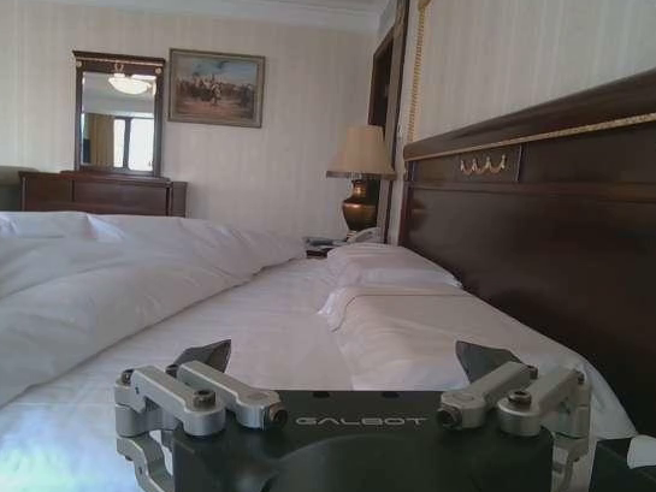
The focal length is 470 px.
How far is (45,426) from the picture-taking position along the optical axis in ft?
2.23

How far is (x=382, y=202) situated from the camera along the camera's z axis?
3.17 metres

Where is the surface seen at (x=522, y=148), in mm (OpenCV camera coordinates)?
(519, -260, 1254)

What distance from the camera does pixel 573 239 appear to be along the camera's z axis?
1.03 metres

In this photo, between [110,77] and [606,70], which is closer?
[606,70]

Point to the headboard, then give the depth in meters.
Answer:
(543, 226), 1.146 meters

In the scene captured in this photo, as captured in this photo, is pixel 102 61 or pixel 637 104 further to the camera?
pixel 102 61

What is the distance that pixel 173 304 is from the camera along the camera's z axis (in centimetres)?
119.8

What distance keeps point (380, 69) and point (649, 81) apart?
129.47 inches

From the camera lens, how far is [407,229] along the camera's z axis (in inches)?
95.00

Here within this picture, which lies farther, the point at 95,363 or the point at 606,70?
the point at 606,70

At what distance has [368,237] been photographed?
103.24 inches

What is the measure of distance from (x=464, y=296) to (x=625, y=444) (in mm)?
714

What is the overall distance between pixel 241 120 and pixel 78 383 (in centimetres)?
348.7

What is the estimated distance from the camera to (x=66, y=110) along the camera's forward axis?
389.2cm

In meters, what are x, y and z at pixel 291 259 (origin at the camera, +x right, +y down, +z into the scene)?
(-0.170, 0.062, 2.230)

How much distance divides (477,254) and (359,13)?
317.9 centimetres

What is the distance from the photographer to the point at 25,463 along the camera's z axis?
622 mm
